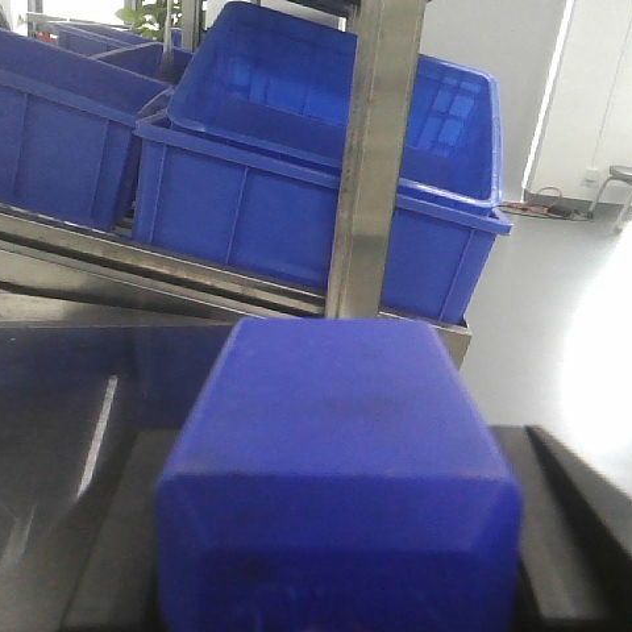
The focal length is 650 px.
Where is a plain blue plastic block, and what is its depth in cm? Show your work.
Pixel: (339, 494)
Opposite edges: (162, 475), (511, 475)
Span in the image = 511 - 162 = 349 px
Physical span ~ 3.8 cm
Distance from the camera = focal length * physical span / span in the image = 650 * 3.8 / 349 = 7.1 cm
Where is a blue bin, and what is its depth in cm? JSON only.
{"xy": [23, 124], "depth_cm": 83.1}
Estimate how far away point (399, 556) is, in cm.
7.1
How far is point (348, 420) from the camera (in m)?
0.082
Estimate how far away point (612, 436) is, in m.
2.018
